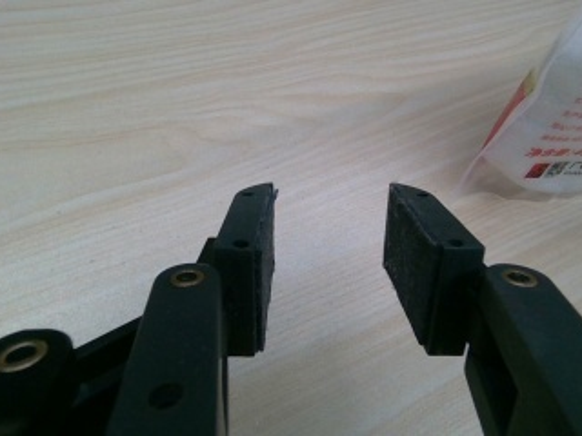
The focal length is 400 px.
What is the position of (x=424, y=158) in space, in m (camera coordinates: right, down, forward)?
(0.067, -0.029, 0.194)

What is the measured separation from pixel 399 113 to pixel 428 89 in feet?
0.104

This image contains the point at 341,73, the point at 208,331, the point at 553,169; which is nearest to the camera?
the point at 208,331

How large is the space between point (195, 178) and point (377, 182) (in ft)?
0.269

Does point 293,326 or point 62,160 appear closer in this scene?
point 293,326

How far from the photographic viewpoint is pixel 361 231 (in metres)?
0.166

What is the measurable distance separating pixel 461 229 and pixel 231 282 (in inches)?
1.98

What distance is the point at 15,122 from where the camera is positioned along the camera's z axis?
176 mm

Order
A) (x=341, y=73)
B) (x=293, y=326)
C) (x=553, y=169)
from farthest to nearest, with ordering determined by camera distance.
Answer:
(x=341, y=73) → (x=553, y=169) → (x=293, y=326)

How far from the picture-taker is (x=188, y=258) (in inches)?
5.92

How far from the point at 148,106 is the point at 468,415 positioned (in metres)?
0.186

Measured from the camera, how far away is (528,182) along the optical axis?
17.2 cm

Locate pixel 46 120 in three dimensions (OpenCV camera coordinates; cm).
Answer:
(-10.9, -4.4, 17.9)

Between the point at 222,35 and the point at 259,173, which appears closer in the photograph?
the point at 259,173

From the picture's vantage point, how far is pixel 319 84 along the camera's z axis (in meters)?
0.215

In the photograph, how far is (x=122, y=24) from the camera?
0.733ft

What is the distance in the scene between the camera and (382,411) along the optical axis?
5.04 inches

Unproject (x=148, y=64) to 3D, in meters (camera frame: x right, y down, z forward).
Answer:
(-0.074, -0.080, 0.207)

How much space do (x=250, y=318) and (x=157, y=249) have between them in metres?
0.080

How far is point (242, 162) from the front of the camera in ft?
0.587

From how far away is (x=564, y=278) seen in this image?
0.165m

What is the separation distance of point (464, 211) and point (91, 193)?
0.530ft

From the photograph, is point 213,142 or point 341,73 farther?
point 341,73
